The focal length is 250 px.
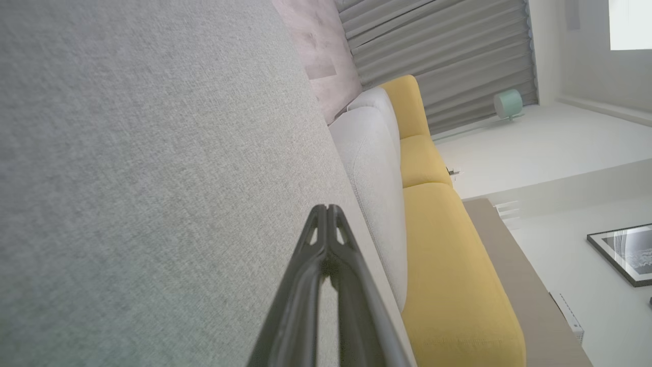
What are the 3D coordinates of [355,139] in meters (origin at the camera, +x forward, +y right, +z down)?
(0.841, 0.102, -0.185)

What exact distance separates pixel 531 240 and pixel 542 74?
243.7 centimetres

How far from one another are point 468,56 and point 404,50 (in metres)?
0.767

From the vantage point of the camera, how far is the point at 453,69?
10.056ft

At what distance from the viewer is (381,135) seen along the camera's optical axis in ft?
3.804

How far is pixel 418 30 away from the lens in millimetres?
2959

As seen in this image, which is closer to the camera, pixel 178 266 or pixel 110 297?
pixel 110 297

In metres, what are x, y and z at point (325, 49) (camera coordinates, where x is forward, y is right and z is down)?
(2.030, 0.002, -1.194)

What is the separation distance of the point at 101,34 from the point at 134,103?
0.114 ft

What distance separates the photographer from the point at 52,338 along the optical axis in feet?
0.260

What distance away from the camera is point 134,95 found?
121 mm

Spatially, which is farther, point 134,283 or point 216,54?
point 216,54

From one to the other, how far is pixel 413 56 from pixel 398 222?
3004mm

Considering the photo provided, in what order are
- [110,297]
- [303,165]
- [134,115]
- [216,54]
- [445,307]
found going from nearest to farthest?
1. [110,297]
2. [134,115]
3. [216,54]
4. [303,165]
5. [445,307]

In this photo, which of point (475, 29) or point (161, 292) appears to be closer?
point (161, 292)

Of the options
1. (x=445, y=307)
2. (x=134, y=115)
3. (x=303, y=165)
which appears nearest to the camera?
(x=134, y=115)

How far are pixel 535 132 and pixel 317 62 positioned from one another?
2.254m

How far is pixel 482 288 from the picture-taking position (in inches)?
33.28

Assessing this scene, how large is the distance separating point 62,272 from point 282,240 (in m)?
0.127

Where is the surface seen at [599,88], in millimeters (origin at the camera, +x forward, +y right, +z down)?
(2293, 2716, -1043)

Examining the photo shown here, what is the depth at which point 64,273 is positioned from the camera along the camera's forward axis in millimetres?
86

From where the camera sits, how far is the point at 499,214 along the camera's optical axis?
62.94 inches

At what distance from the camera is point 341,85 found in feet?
7.357
